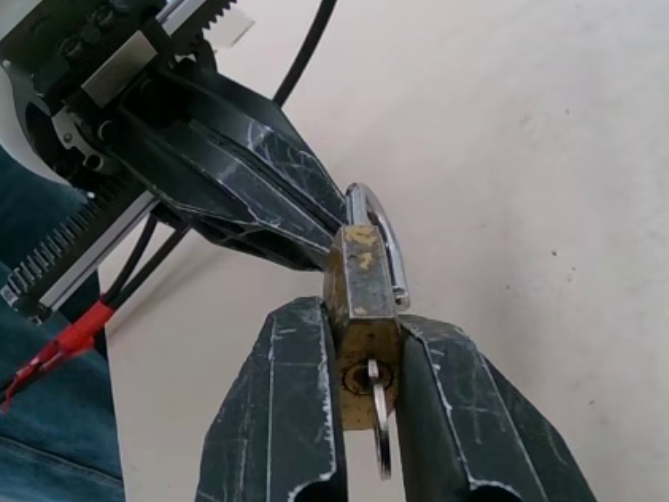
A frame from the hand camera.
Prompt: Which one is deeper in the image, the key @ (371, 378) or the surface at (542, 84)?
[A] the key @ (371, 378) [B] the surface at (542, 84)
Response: B

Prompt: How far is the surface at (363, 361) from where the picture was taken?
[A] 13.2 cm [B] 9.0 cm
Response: B

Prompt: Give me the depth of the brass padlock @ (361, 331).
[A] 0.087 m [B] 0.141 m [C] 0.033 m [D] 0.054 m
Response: A

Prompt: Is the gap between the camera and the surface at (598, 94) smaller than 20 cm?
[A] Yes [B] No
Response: B

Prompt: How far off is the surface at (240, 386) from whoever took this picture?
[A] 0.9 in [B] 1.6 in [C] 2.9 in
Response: C

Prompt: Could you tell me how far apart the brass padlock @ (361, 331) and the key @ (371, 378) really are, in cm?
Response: 0.8 cm

